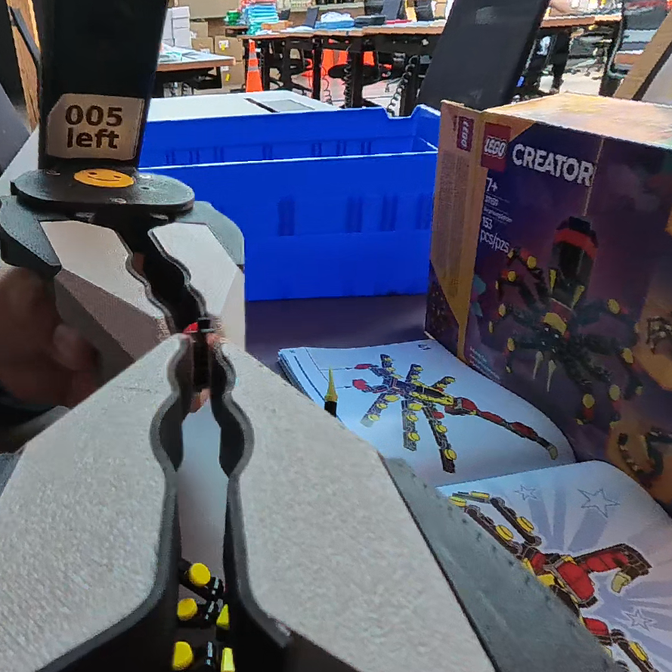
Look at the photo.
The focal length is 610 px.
Q: Which of these two is further from the camera: pixel column 581, row 227, pixel column 446, row 283?
A: Pixel column 446, row 283, by depth.
Q: 20 cm: is pixel column 546, row 215 farther than that from the camera?
A: Yep
Q: what depth is pixel column 317, row 428 at
A: Depth: 10.3 cm.
Q: Is the separation between pixel column 254, row 323 and the camera under 100 cm?
A: Yep
